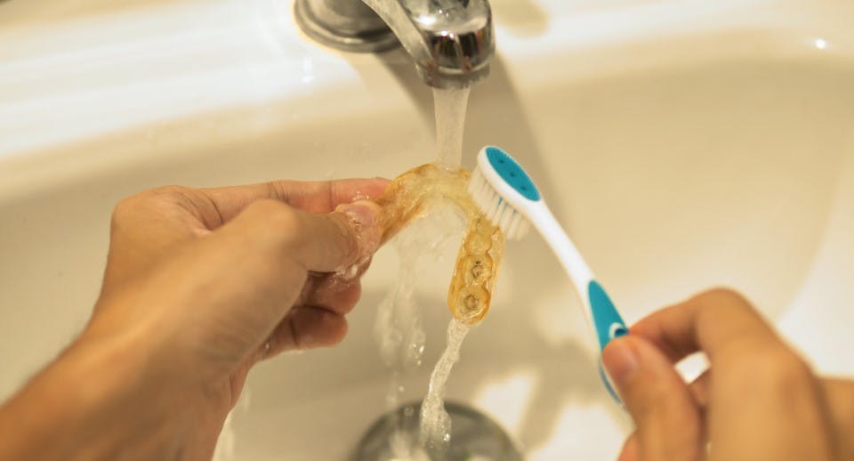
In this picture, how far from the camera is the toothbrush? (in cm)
The camera sees the toothbrush at a depth of 41.2 cm.
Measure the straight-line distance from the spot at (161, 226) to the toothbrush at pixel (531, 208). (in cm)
The direct distance between the spot at (161, 226) and the toothbrush at pixel (531, 208) works out to 13.9 cm.
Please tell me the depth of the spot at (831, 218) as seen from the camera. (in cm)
Seen from the camera, the spot at (831, 218) lies at a depth of 51.4 cm.
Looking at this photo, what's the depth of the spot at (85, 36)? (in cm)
The photo places the spot at (85, 36) at a depth of 46.0 cm.
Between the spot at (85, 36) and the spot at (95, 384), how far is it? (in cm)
The distance separating the spot at (95, 384) and the spot at (85, 36) is roughly 19.0 cm.
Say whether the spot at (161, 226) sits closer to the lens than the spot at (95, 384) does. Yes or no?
No
